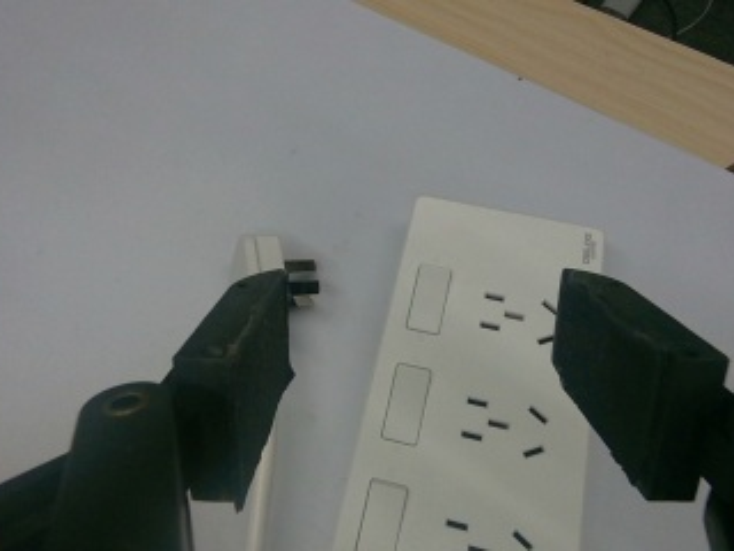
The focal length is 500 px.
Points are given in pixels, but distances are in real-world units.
Input: Find the distance between the spot at pixel (177, 308) and the spot at pixel (372, 526).
Output: approx. 135 mm
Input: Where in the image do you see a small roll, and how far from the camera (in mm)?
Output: I can't see the small roll here.
Input: Is the spot at pixel (17, 40) nearer to the point the photo was taken from than the strip at (489, 389)? Reply YES or NO.
Output: NO
